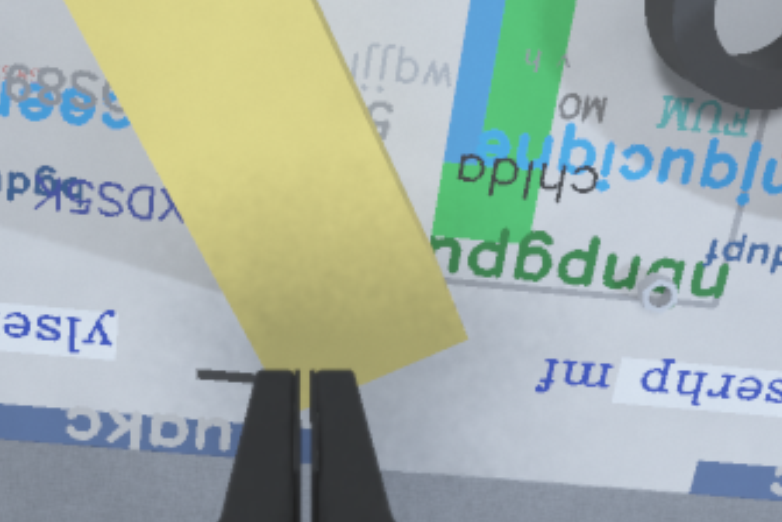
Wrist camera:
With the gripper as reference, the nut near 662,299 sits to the right.
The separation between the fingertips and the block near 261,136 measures 10.7 cm.
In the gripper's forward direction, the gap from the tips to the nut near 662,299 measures 16.3 cm.
